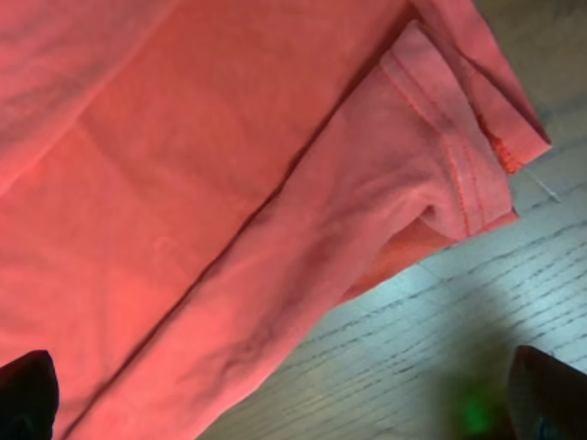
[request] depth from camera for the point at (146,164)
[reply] I'd estimate 23.1 centimeters.
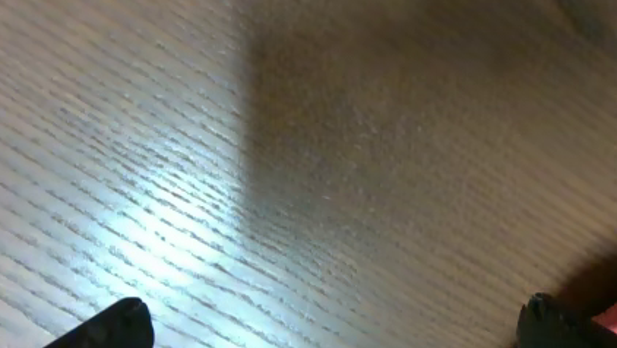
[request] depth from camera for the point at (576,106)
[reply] I'd estimate 15.0 centimeters.
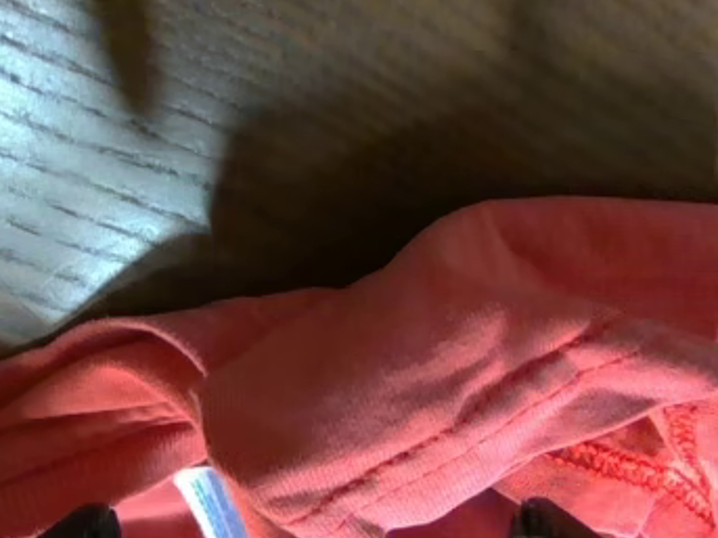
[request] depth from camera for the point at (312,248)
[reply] I'd estimate 13.7 centimeters.
